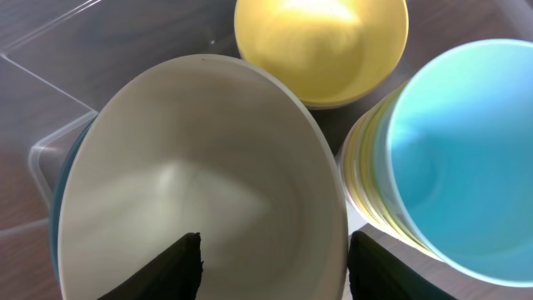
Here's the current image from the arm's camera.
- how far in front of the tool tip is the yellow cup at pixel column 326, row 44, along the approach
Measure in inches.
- 6.5in
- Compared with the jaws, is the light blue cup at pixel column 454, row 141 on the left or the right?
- Right
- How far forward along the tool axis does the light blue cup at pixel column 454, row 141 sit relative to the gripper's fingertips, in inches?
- 2.4in
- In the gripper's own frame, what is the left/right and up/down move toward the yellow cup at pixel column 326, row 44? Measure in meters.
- Right: 0.048m; up: 0.053m
